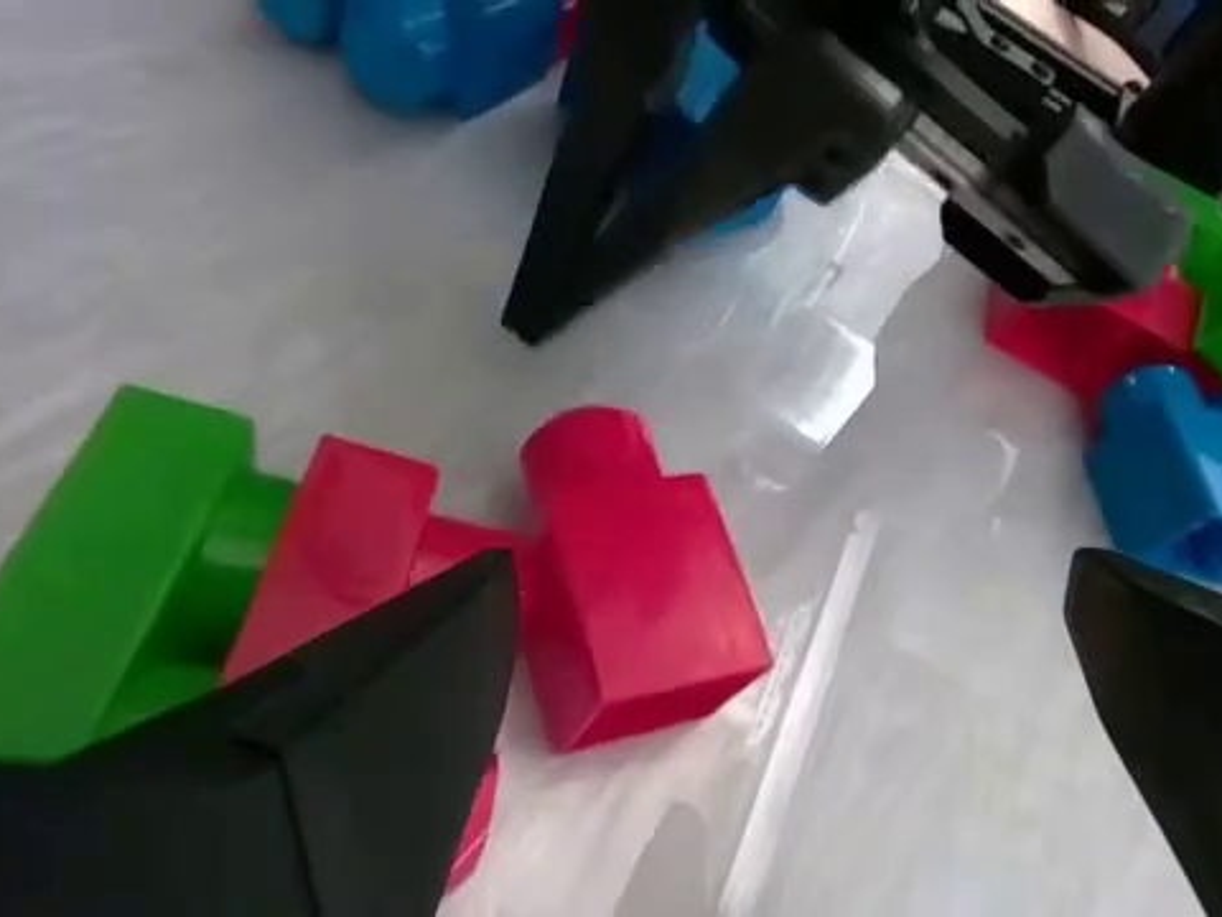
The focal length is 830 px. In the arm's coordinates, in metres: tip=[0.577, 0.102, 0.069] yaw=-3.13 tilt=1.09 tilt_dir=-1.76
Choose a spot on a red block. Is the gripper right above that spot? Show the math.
Red block: pixel (627, 574)
Spot straight below the gripper: (698, 703)
Gap right in the image ≈ -0.015 m
Gap up in the image ≈ 0.017 m
Image right, in the arm's axes = (cos(yaw), sin(yaw)) = (cos(-3.13), sin(-3.13)) = (-1.000, -0.012)
Image up, in the arm's axes = (-sin(yaw), cos(yaw)) = (0.012, -1.000)
Move = gap right × image right + gap up × image up = -0.015 × (-1.000, -0.012) + 0.017 × (0.012, -1.000) = (0.015, -0.017) m
Target = tip + move = (0.577, 0.102) + (0.015, -0.017) = (0.592, 0.085) m
Length of the move = √(0.015² + (-0.017)²) = 0.023 m
Lined up (within 0.02 m)? 0.023 ≥ 0.02, so no
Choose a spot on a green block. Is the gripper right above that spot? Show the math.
Green block: pixel (95, 574)
Spot straight below the gripper: (698, 703)
Gap right in the image ≈ -0.085 m
Gap up in the image ≈ 0.001 m
Image right, in the arm's axes = (cos(yaw), sin(yaw)) = (cos(-3.13), sin(-3.13)) = (-1.000, -0.012)
Image up, in the arm's axes = (-sin(yaw), cos(yaw)) = (0.012, -1.000)
Move = gap right × image right + gap up × image up = -0.085 × (-1.000, -0.012) + 0.001 × (0.012, -1.000) = (0.085, 0.000) m
Target = tip + move = (0.577, 0.102) + (0.085, 0.000) = (0.662, 0.102) m
Length of the move = √(0.085² + 0.000²) = 0.085 m
Lined up (within 0.02 m)? 0.085 ≥ 0.02, so no
